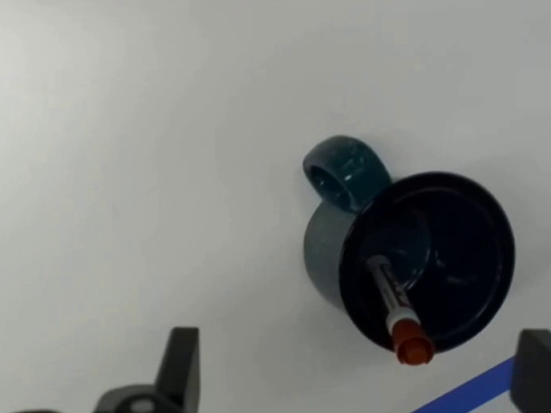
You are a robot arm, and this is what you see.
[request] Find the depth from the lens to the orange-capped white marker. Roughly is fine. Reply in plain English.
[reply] It's roughly 297 millimeters from the lens.
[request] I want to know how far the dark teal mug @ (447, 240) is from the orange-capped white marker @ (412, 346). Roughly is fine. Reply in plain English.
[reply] Somewhere around 108 millimeters.
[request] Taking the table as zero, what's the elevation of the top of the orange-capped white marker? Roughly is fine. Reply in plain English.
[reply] It reaches 121 millimeters.
